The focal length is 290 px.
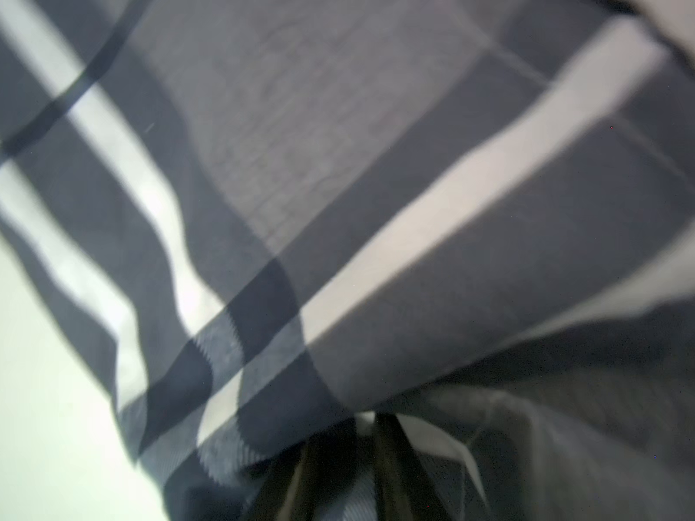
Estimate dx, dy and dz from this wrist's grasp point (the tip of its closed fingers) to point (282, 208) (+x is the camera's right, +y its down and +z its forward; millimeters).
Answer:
(-17, -65, -6)

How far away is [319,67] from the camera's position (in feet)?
0.268

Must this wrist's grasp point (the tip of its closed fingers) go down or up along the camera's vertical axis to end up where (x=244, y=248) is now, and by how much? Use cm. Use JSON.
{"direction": "up", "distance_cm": 5.4}

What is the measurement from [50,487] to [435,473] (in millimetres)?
161

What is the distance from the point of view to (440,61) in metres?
0.077

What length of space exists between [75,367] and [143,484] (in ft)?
0.171

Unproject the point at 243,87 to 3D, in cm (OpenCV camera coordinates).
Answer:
(-3.2, -5.0, 8.8)

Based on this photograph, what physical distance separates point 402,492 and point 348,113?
8.9 cm

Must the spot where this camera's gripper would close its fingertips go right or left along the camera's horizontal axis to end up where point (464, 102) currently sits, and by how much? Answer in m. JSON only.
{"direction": "right", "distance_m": 0.034}

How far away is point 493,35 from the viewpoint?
7.5 cm

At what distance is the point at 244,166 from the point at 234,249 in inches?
0.99

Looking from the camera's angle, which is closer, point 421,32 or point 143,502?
point 421,32

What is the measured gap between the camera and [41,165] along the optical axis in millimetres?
112

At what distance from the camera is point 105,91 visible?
0.104m

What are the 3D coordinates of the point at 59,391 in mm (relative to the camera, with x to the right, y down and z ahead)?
(-122, 52, 118)

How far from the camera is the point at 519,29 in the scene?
7.4 centimetres

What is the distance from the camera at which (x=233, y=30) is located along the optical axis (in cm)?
8.8

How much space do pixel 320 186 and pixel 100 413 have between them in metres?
0.126

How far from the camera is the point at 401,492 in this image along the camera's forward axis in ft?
0.219

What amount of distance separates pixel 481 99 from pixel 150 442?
0.505ft

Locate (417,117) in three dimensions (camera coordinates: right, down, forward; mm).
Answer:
(19, -36, 79)

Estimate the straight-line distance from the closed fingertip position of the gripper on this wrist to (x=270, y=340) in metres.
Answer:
0.034

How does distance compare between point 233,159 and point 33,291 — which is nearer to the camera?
point 233,159

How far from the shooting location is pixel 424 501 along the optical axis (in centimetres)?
6.2

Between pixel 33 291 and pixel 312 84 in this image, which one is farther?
pixel 33 291
